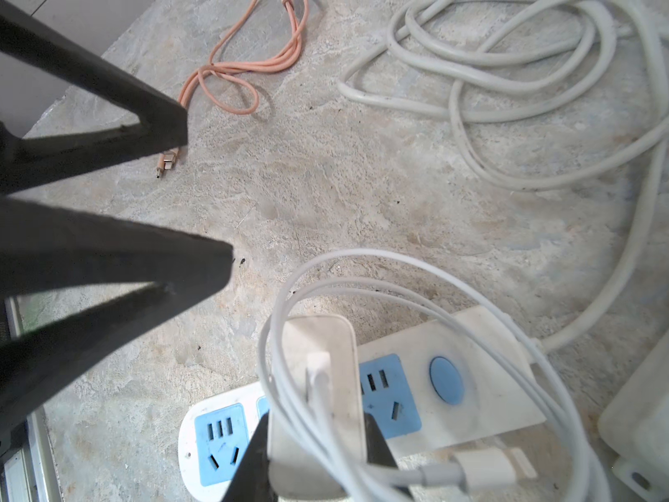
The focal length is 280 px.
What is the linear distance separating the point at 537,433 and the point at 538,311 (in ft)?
0.190

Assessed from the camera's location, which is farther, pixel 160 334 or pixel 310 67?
pixel 310 67

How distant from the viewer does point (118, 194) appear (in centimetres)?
27.4

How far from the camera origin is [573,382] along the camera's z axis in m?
0.145

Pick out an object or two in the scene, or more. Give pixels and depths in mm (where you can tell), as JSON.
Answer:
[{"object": "loose connector", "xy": [488, 472]}, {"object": "white charger plug", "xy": [314, 377], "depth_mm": 77}, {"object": "thin white cable", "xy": [422, 278]}]

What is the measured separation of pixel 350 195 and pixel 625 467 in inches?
7.62

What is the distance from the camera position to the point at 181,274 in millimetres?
68

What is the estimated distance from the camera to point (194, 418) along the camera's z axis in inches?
6.15

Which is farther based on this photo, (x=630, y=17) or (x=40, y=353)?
(x=630, y=17)

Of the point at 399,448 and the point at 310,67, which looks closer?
the point at 399,448

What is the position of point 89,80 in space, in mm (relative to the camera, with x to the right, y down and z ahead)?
(-74, -48, 84)

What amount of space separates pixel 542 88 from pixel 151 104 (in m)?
0.205

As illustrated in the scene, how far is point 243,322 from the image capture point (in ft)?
0.652

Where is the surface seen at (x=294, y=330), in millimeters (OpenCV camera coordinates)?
(-13, 24, 86)

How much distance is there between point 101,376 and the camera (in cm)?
21.6

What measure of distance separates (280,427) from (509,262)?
0.508 ft

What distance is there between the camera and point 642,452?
10.9 cm

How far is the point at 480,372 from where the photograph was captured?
129 mm
